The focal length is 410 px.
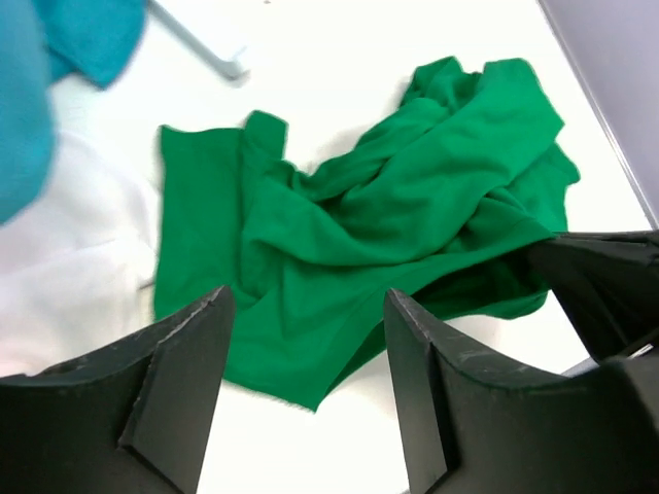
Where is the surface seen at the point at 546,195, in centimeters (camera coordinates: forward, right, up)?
(38.1, 21.3, 5.3)

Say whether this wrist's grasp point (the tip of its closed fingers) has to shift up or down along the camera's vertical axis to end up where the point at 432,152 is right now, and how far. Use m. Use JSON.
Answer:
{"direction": "up", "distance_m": 0.095}

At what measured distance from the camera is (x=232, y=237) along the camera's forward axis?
1.179 feet

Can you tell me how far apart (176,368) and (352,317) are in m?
0.239

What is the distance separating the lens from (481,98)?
1.207 feet

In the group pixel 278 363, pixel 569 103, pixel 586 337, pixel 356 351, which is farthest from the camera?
pixel 569 103

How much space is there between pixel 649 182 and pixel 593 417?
27.22 inches

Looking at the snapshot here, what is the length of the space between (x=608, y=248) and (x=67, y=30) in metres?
0.428

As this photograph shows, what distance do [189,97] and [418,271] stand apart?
274 millimetres

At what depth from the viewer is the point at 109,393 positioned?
0.067m

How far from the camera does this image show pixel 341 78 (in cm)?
44.3

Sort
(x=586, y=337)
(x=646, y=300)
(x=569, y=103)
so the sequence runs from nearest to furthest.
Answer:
(x=646, y=300)
(x=586, y=337)
(x=569, y=103)

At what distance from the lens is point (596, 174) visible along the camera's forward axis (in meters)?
0.518

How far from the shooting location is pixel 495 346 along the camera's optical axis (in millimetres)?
417

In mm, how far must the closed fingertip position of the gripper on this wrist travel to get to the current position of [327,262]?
188

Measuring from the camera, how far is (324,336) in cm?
34.2

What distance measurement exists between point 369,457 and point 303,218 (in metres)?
0.218

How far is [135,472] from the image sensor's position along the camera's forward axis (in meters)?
0.078

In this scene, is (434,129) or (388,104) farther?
(388,104)

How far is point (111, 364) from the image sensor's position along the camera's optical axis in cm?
7.8

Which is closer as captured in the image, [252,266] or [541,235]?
[541,235]

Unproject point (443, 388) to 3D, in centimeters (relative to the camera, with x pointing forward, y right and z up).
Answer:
(7.6, 2.3, -2.6)

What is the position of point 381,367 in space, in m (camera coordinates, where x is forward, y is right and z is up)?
(0.378, 0.056, -0.110)

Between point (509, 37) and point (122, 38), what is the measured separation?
47.3 centimetres

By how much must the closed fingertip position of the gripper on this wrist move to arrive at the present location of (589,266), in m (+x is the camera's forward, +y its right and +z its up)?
(0.057, 0.143, 0.009)

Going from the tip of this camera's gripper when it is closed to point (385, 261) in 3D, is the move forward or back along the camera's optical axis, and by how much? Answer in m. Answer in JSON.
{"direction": "forward", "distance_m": 0.169}

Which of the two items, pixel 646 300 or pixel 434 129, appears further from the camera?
pixel 434 129
